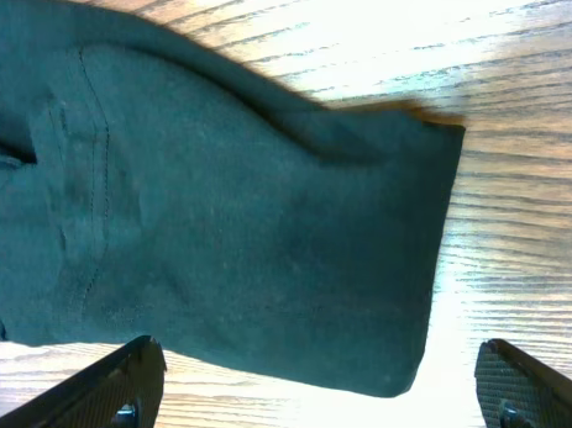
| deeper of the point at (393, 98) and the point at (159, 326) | point at (159, 326) |
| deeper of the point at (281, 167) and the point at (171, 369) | point at (171, 369) |
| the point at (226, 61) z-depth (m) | 0.180 |
